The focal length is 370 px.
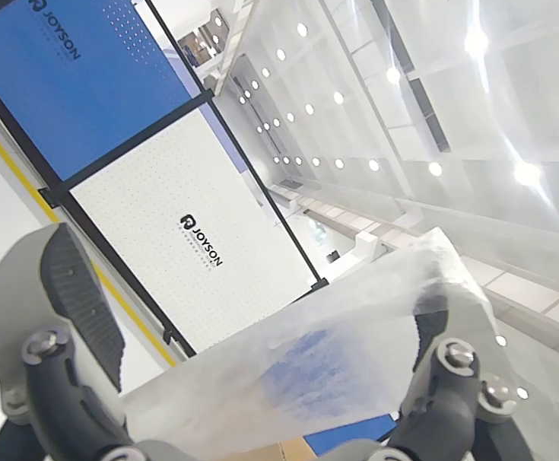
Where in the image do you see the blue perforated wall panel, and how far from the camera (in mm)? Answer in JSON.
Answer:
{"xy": [96, 83], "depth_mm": 2009}

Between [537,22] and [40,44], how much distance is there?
25.305ft

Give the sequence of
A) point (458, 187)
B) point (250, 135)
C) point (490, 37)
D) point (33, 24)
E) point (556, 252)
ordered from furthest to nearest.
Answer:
point (250, 135)
point (458, 187)
point (556, 252)
point (490, 37)
point (33, 24)

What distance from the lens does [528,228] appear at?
9.024 m

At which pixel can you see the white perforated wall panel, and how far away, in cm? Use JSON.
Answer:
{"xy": [218, 198], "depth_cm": 231.1}

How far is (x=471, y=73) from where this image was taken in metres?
7.951

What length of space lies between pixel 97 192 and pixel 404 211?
11541 millimetres

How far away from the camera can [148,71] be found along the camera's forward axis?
205.1 cm

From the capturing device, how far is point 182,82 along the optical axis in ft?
6.913

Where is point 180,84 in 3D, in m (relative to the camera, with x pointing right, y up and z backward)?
(-0.578, 0.865, -2.104)

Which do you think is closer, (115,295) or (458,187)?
(115,295)

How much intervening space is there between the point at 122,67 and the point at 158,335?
1688 mm

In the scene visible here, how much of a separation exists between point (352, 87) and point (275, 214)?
32.399 feet

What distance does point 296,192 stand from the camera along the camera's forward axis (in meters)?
13.777

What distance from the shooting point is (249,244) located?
2419mm

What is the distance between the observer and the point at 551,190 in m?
7.967

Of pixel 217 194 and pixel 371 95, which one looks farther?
pixel 371 95

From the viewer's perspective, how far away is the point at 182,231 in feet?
7.583

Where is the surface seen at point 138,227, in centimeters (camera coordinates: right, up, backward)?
(-89.0, 2.3, -224.9)
